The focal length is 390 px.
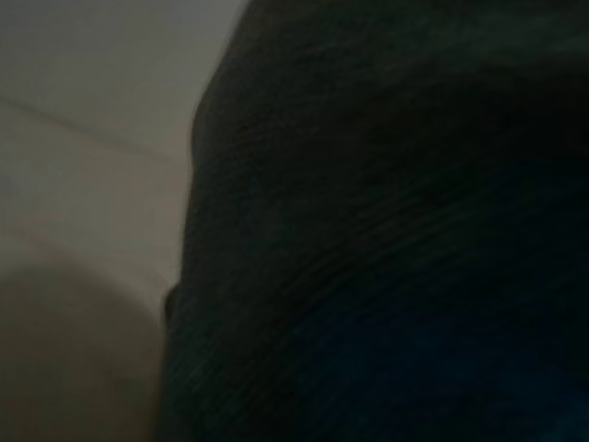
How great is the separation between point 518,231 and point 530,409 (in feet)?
0.095

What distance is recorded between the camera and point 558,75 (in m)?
0.061

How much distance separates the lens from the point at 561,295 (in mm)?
59

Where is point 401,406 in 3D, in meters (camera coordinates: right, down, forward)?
(0.020, 0.035, 0.073)

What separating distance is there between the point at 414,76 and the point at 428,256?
3.8cm

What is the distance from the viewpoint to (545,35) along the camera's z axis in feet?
0.215

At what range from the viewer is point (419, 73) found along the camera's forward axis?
0.077 m

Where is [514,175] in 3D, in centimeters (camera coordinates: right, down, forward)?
(3.6, -0.7, 6.3)

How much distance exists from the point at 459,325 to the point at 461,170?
0.027m

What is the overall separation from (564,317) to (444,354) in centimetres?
2.0

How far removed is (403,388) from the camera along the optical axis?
2.87 inches

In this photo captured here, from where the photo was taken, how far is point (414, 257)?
0.065 meters

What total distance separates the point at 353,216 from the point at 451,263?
1.9 centimetres

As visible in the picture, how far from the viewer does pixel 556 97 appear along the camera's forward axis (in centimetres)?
6.1

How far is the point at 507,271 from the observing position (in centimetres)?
6.2

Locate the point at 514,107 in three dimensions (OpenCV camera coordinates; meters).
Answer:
(0.036, -0.019, 0.064)

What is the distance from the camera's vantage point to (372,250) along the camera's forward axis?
72 mm
